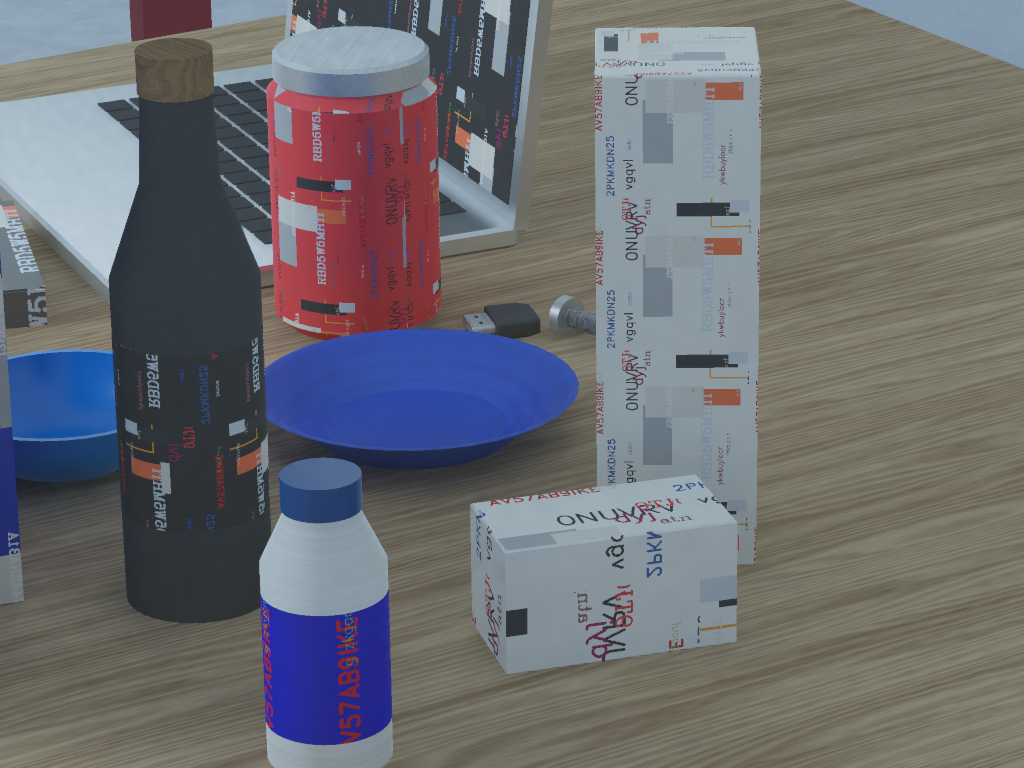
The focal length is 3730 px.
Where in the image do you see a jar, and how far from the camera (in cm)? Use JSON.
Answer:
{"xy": [354, 181], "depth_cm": 175.1}

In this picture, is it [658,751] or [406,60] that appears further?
[406,60]

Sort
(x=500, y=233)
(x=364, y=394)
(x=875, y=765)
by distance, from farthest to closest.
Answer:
1. (x=500, y=233)
2. (x=364, y=394)
3. (x=875, y=765)

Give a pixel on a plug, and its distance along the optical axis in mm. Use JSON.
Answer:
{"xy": [505, 320], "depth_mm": 1786}

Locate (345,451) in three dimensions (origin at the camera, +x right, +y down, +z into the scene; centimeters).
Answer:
(-7.3, 3.0, 163.6)

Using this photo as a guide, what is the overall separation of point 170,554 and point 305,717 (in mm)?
150

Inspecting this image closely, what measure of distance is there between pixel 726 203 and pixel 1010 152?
1.941ft

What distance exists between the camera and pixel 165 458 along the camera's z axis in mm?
1474

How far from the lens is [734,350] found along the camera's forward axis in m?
1.507

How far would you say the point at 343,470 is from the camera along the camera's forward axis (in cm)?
135.4

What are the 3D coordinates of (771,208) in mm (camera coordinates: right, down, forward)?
(136, -92, 1961)

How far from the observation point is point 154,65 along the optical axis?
143.0cm

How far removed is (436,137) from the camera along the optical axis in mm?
1779

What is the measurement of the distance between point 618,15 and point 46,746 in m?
1.001

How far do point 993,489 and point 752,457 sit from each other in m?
0.142

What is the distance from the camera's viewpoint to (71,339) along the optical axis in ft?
5.895

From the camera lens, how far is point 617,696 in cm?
143.3

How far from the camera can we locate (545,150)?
205.7 centimetres

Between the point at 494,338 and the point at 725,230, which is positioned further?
the point at 494,338
